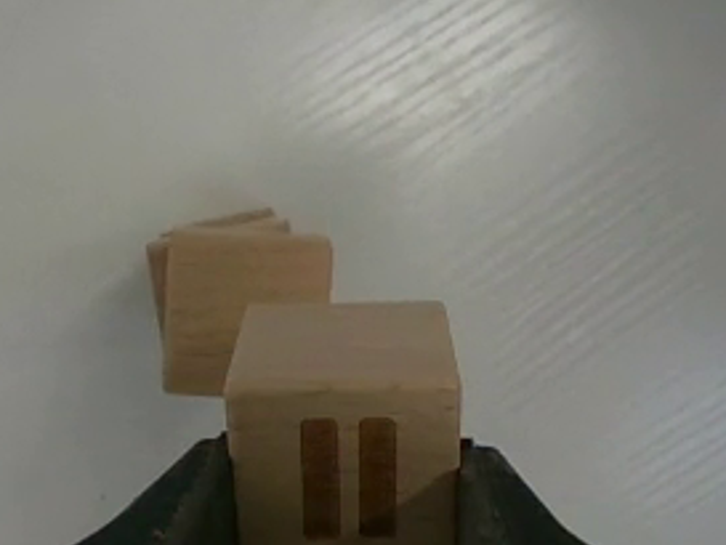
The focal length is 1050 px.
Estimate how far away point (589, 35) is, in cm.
30.1
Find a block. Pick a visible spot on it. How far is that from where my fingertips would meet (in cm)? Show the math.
Where the fingertips would meet: at (348, 463), depth ~ 14.9 cm
Block: at (341, 392), depth ~ 13.2 cm
Ahead = object depth - fingertip depth = 13.2 - 14.9 = -1.7 cm
Right of the fingertips ~ 0.0 cm
Down from the fingertips ~ -1.1 cm
Total distance = sqrt(ahead**2 + right**2 + down**2) = sqrt((-1.7)**2 + 0.0**2 + (-1.1)**2) = 2.0 cm
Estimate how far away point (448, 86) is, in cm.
30.1
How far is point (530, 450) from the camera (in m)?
0.32
